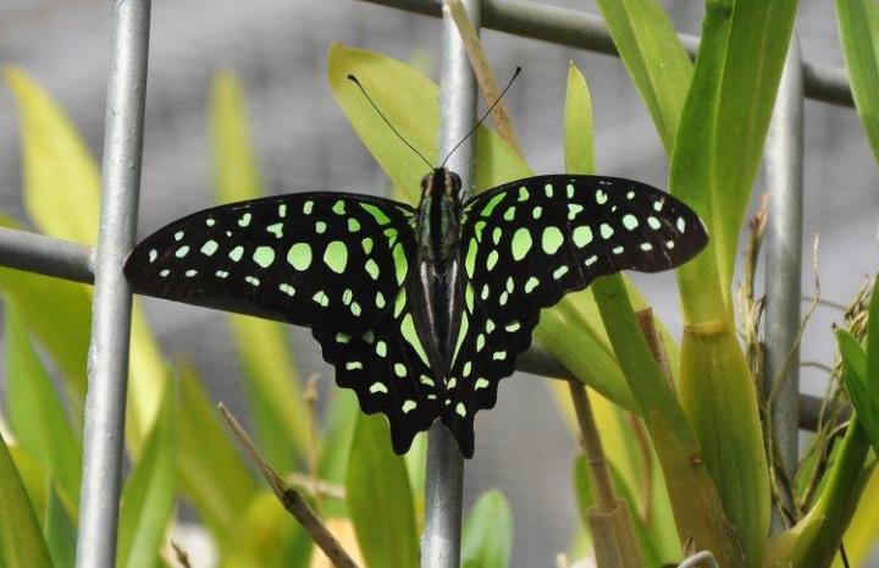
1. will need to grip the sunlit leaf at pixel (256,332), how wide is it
about 1.0 centimeters
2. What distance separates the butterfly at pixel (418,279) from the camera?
about 28.8 centimeters
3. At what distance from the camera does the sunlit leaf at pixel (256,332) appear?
about 41.4 centimeters
